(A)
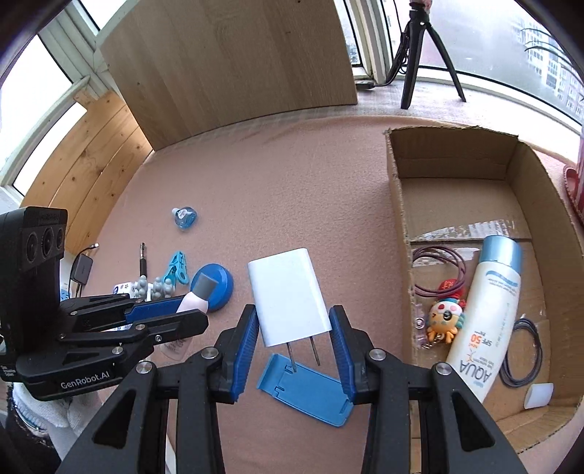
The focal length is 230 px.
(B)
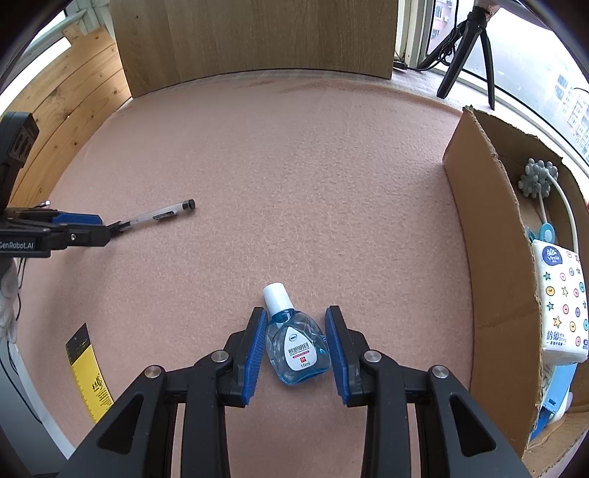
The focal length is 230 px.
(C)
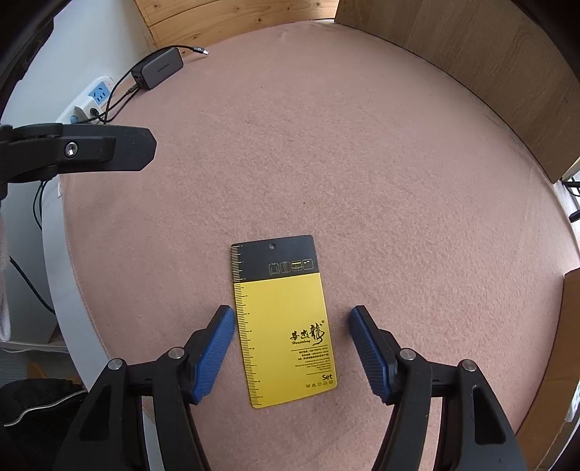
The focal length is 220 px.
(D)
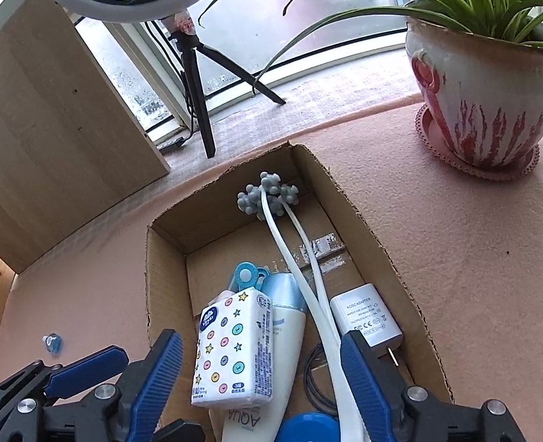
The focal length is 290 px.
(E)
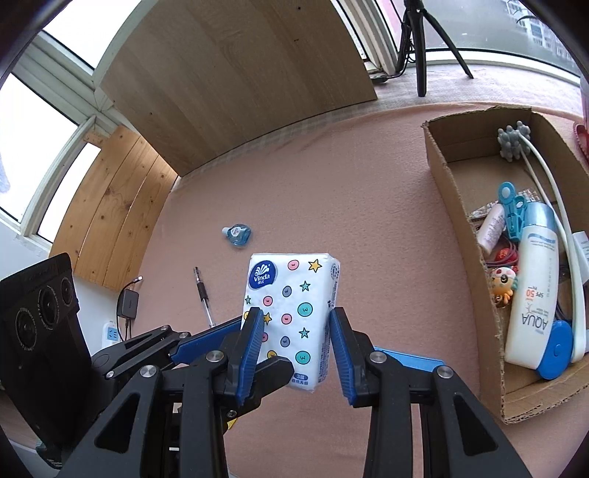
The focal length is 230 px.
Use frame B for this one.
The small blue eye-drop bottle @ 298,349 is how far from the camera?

3.9 inches

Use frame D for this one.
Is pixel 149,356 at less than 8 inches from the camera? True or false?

True

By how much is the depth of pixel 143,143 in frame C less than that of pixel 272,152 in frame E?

12.0 inches

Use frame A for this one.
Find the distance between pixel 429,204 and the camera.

7.3 inches

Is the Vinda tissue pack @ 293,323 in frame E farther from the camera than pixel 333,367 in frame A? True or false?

False

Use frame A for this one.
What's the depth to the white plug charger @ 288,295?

4.3 inches

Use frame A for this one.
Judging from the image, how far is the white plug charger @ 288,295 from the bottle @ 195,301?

3.0 inches

